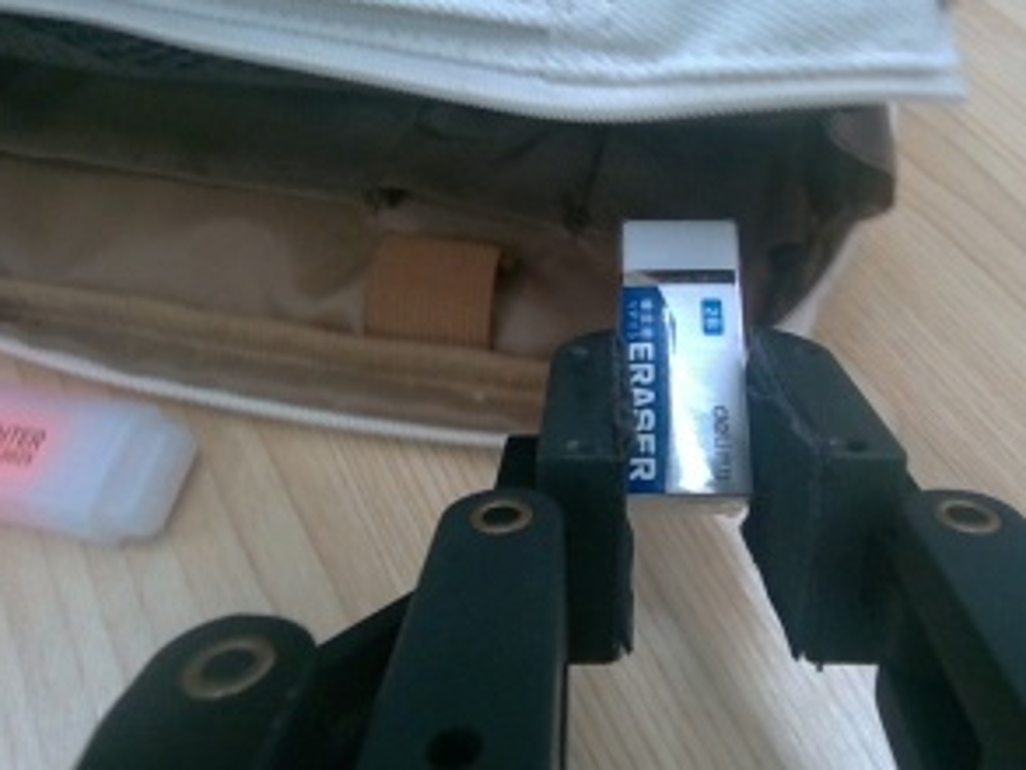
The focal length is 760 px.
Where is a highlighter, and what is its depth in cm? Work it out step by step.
Position in the image: (26, 449)
Edges: (22, 522), (39, 393)
Span in pixels = sqrt((39 - 22)^2 + (522 - 393)^2) = 130 px
Physical span ≈ 2.4 cm
Distance from the camera = focal length * physical span / span in pixels = 760 * 2.4 / 130 = 14.0 cm
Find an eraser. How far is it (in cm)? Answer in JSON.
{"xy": [681, 379], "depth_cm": 9.2}
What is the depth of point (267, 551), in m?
0.139
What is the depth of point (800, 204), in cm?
15.2
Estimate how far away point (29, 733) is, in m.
0.127
